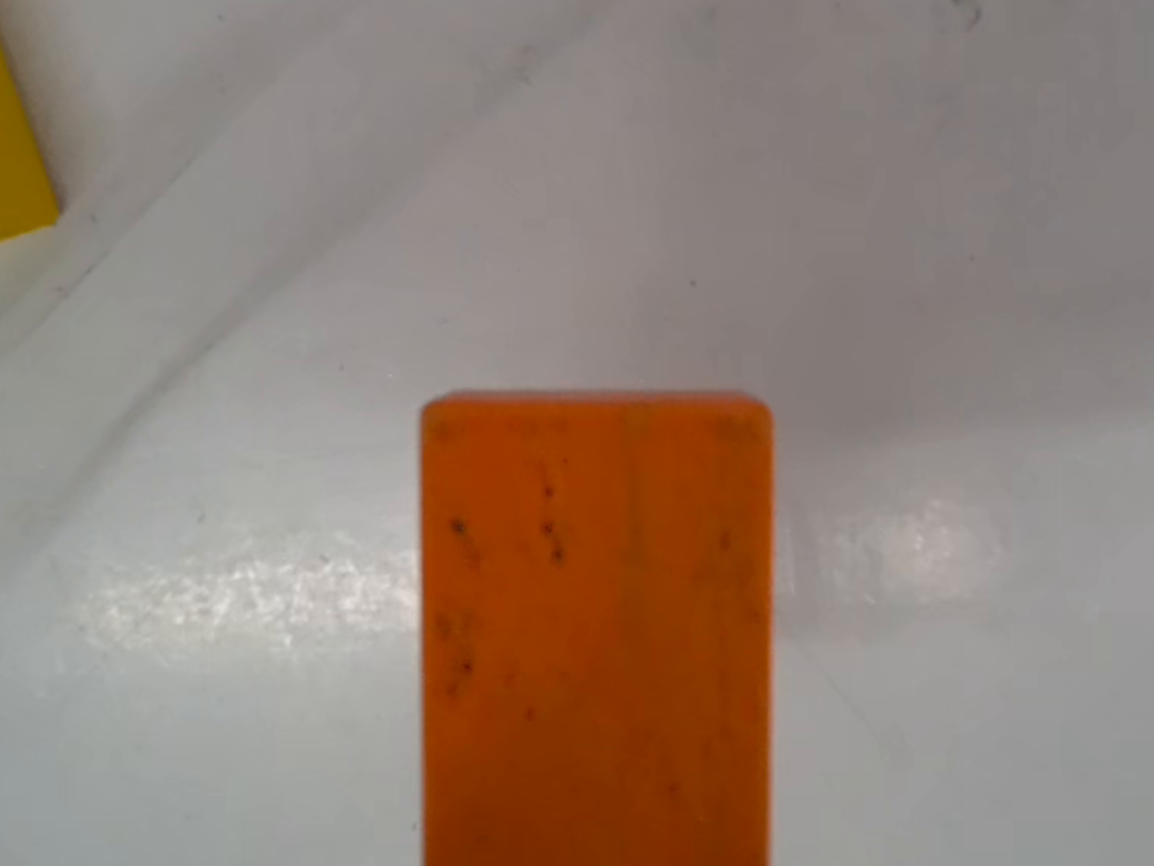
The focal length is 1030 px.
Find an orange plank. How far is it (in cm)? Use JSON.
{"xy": [594, 507], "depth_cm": 8.1}
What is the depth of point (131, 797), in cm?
16.5
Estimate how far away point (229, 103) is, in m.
0.13
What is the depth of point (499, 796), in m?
0.08
